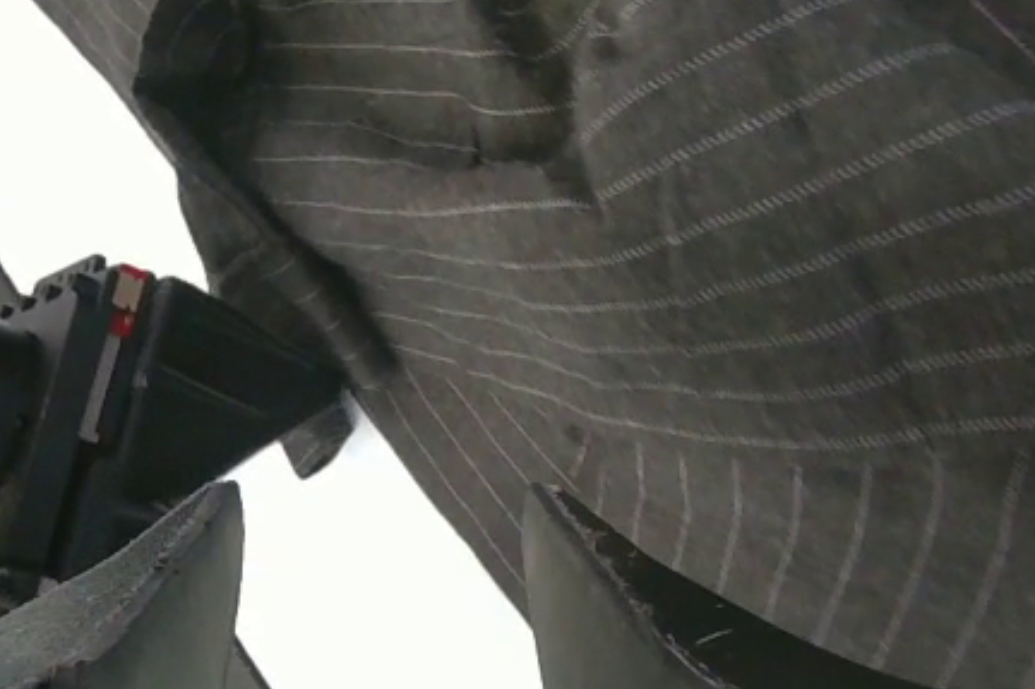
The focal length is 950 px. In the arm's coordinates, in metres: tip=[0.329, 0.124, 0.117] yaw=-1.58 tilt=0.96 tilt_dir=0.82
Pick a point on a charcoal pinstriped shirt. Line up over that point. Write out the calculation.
Charcoal pinstriped shirt: at (685, 159)
Where the gripper would land: (606, 401)
Gap right in the picture: about 0.028 m
Gap up in the picture: about 0.050 m
Picture right, in the arm's axes = (cos(yaw), sin(yaw)) = (cos(-1.58), sin(-1.58)) = (-0.009, -1.000)
Picture up, in the arm's axes = (-sin(yaw), cos(yaw)) = (1.000, -0.009)
Move = gap right * picture right + gap up * picture up = 0.028 * (-0.009, -1.000) + 0.050 * (1.000, -0.009) = (0.050, -0.028) m
Goal = tip + move = (0.329, 0.124) + (0.050, -0.028) = (0.379, 0.096) m
Distance to move = sqrt(0.050^2 + (-0.028)^2) = 0.057 m
Lined up before the move (within 0.02 m)? 0.057 >= 0.02, so no
